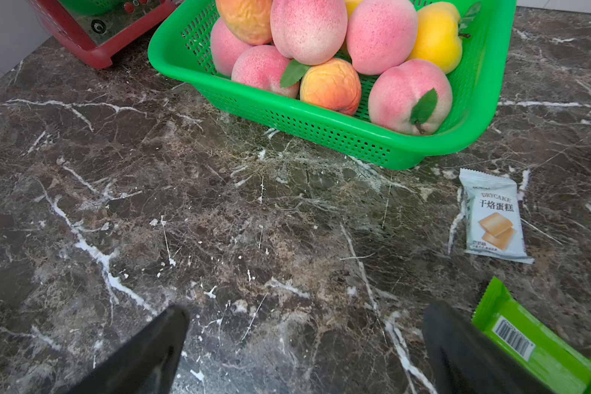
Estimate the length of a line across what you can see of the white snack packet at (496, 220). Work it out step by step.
Actual size ~ 8.3 cm
Edges: (492, 175), (500, 258)
Size in the image = sqrt((500 - 492)**2 + (258 - 175)**2) = 83 px
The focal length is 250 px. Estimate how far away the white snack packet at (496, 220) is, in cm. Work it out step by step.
Depth = focal length * actual size / size in the image = 250 * 8.3 / 83 = 25.0 cm
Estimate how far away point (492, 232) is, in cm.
23.3
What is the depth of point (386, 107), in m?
0.255
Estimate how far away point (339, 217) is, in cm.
27.5
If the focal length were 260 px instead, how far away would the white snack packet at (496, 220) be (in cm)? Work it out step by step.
Depth = focal length * actual size / size in the image = 260 * 8.3 / 83 = 26.0 cm
